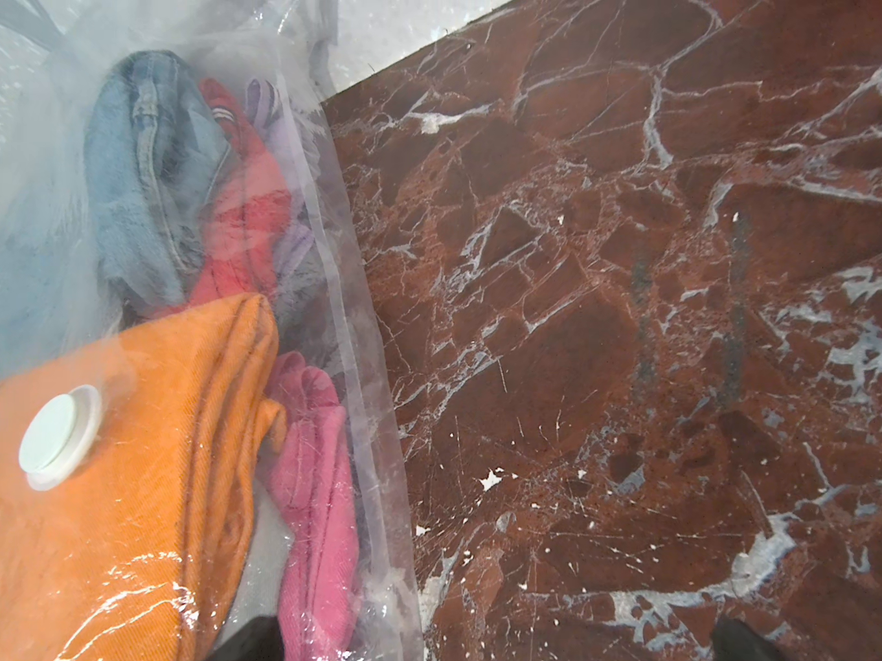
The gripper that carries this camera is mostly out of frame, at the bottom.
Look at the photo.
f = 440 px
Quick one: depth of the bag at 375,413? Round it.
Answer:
about 29 centimetres
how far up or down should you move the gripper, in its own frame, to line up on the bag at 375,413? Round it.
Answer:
down by 6 centimetres
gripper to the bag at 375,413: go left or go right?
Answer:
left
